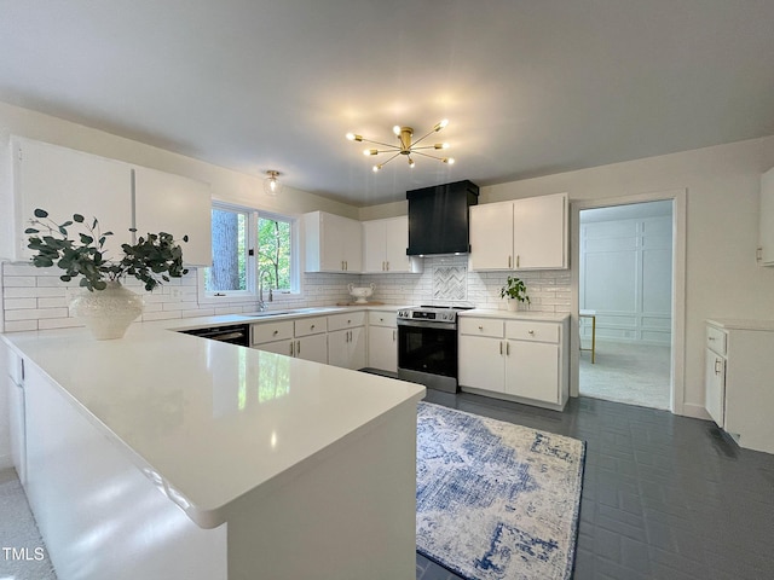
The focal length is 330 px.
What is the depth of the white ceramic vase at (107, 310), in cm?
165.8
